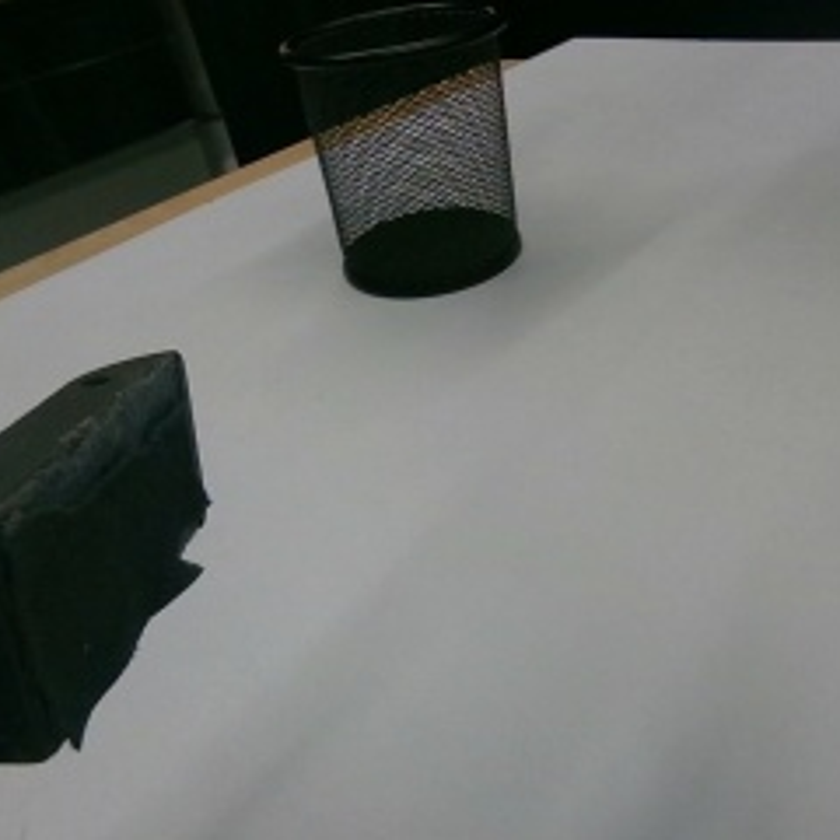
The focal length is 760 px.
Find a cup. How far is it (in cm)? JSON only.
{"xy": [393, 64], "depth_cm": 26.8}
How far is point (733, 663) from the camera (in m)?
0.17
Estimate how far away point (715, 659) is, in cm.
16.7
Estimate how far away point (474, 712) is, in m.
0.17
